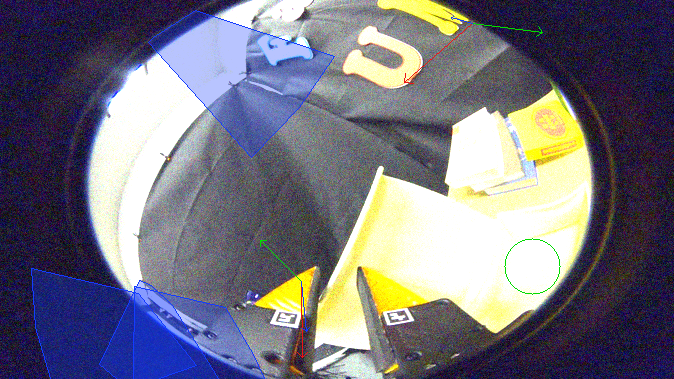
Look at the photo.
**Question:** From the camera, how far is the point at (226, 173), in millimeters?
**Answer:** 736

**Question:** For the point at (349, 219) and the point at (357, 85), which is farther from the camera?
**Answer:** point at (349, 219)

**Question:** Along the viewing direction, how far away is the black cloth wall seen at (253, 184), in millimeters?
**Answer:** 780

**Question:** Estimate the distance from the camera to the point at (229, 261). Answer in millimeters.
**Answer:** 653

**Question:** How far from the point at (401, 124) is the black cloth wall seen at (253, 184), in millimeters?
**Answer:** 818

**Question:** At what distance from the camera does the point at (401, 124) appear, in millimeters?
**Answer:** 734

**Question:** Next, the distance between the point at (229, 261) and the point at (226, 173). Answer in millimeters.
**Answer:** 527

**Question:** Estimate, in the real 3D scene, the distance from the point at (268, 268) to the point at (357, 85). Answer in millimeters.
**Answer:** 1120

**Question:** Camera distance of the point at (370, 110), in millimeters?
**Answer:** 744

